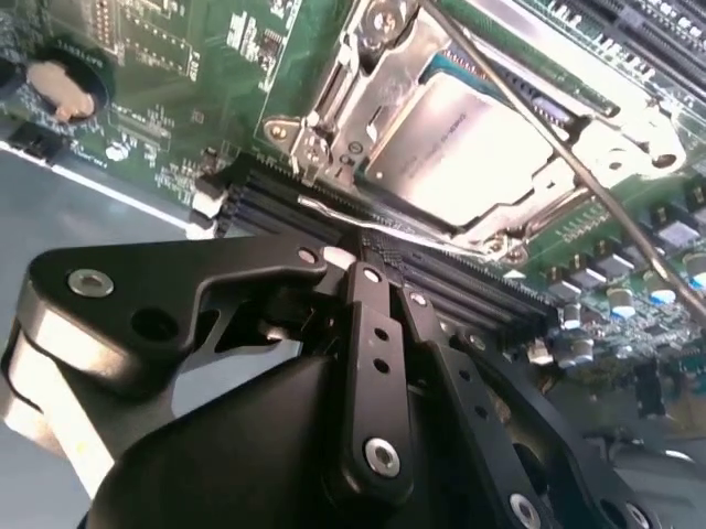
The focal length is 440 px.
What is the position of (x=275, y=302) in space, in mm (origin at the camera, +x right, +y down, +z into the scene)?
(-19, 9, 105)

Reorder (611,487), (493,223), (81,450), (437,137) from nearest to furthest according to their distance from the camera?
(81,450) → (611,487) → (437,137) → (493,223)

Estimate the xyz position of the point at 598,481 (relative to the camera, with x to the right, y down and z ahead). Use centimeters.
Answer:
(4.9, 4.3, 8.6)

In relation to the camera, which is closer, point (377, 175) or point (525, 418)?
point (525, 418)

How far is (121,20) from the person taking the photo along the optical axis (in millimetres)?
118

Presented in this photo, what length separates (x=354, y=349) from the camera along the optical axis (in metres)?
0.083

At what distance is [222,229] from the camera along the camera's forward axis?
0.549 feet

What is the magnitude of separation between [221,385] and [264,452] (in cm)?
12.1

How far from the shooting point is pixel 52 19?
0.123m

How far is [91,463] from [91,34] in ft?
0.394

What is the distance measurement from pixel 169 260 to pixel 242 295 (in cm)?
1.8

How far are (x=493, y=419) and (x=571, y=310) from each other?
0.113 metres

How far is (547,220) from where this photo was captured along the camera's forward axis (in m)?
0.137

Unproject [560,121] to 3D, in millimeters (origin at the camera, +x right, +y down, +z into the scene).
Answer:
(53, -36, 109)

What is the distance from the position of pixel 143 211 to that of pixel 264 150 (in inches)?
2.52

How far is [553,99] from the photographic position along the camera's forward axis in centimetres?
10.6

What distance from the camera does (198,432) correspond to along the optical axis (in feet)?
0.197

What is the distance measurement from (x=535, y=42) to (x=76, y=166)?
6.58 inches

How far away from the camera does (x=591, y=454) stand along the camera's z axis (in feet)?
0.306

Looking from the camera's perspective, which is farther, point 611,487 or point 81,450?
point 611,487

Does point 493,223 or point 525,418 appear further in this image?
point 493,223

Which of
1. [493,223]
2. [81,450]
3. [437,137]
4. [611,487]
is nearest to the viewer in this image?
[81,450]

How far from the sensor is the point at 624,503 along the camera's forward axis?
0.274 feet
